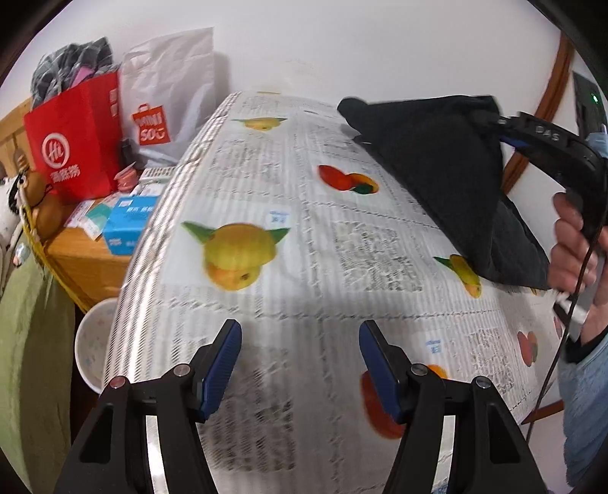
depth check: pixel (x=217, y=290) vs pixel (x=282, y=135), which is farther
Pixel (x=282, y=135).
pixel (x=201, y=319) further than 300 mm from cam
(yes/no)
No.
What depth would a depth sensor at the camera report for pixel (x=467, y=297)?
202 mm.
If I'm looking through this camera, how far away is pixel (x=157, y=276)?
136 mm.
